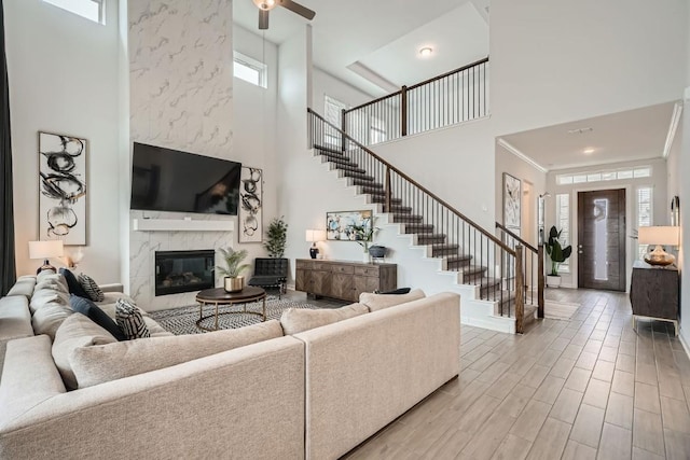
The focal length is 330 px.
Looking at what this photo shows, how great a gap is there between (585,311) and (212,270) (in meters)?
6.33

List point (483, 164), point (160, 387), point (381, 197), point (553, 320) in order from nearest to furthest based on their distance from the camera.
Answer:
point (160, 387)
point (553, 320)
point (483, 164)
point (381, 197)

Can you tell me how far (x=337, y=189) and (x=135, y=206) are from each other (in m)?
3.45

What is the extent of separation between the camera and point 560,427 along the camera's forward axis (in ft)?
7.18

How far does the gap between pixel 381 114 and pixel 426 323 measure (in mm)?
8317

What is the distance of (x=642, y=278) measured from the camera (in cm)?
433

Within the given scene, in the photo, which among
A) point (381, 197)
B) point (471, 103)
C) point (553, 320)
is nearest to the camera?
point (553, 320)

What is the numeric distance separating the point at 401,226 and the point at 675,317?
363cm

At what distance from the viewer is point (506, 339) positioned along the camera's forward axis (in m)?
3.97

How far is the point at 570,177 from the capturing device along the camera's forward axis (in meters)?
7.71

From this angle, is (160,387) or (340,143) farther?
(340,143)

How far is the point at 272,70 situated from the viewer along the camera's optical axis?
7922mm

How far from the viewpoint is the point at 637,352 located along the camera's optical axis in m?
3.52

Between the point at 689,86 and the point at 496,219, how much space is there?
8.83 feet

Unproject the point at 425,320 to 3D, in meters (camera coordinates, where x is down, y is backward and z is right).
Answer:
(0.67, -2.45, 0.59)

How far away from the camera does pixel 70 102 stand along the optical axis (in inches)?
196

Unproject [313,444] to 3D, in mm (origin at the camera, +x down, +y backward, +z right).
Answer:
(1102, -1714, -163)

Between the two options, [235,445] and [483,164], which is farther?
[483,164]

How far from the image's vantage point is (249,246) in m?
7.38

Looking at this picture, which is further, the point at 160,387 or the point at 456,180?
the point at 456,180

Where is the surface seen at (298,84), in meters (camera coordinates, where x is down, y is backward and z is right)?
(-3.28, -7.53, -1.06)

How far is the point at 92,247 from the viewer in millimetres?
5168

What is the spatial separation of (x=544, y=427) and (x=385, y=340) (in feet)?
3.97
